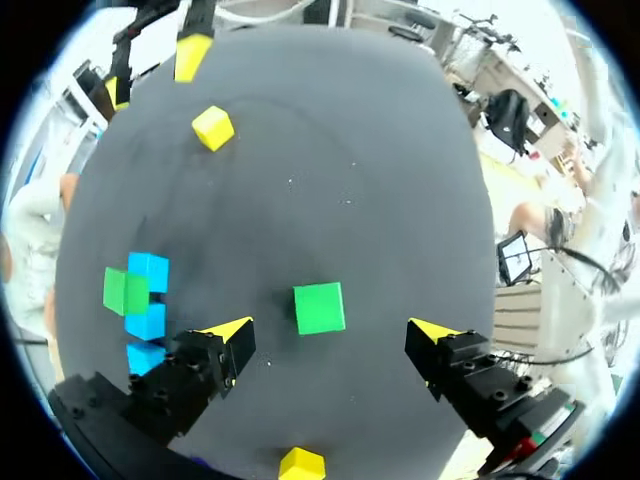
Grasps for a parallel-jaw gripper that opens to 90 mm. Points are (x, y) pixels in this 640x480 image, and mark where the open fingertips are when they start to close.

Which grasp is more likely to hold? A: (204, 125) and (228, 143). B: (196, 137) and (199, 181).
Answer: A

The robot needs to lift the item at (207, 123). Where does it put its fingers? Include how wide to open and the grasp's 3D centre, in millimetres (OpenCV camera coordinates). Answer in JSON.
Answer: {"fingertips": [[194, 147], [235, 119]], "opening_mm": 53, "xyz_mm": [-123, -120, 178]}

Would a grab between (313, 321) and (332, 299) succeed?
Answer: No

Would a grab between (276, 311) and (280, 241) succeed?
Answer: No

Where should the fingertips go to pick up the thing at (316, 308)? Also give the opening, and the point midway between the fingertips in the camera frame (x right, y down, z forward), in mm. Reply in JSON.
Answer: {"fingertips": [[282, 308], [353, 303]], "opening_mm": 52, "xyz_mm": [-8, 45, 147]}

